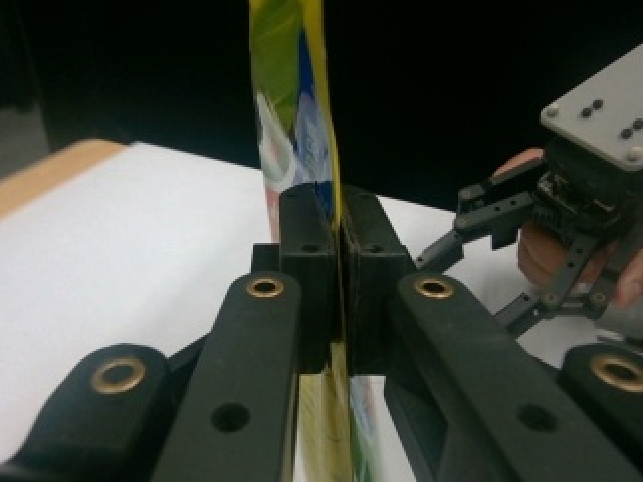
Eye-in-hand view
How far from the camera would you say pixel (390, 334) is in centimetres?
8.4 centimetres
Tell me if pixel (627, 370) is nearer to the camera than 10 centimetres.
Yes
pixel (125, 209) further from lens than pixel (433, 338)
Yes
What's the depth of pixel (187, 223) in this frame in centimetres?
41.7 centimetres
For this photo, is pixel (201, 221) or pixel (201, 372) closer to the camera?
Pixel (201, 372)
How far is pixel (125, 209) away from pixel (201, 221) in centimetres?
8.1 centimetres
